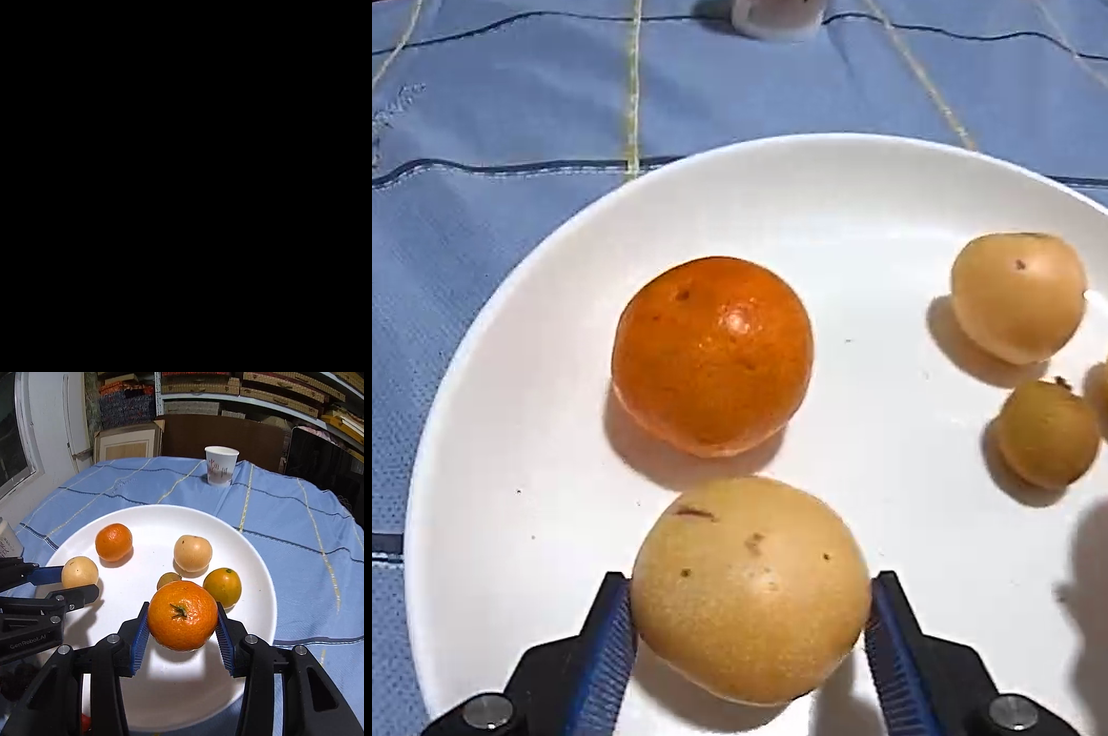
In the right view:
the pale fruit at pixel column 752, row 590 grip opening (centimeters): 4.1
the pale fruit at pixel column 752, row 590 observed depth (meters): 0.103
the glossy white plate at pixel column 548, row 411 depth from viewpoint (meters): 0.153
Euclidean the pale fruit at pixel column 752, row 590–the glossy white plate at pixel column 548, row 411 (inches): 3.0
